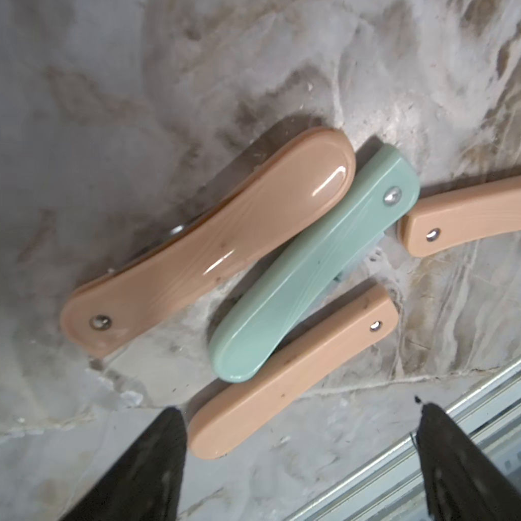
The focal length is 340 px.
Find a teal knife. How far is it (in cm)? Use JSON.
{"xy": [380, 197], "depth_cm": 10.9}
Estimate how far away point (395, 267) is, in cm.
13.6
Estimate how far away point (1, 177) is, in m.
0.085
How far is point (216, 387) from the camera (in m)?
0.137
